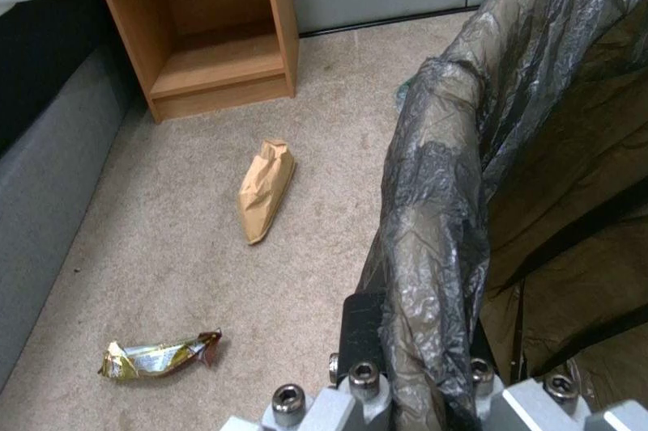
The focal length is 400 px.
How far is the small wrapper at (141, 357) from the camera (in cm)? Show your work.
Actual span ≈ 16.5 cm
Endpoints: (102, 362), (213, 349)
Span in pixels = √((213 - 102)² + (362 - 349)²) = 112 px
Distance from the camera = focal length × actual span / span in pixels = 400 × 16.5 / 112 = 58.9 cm
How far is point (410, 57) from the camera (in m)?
1.12
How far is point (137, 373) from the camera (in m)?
0.59
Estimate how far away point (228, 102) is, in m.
1.05
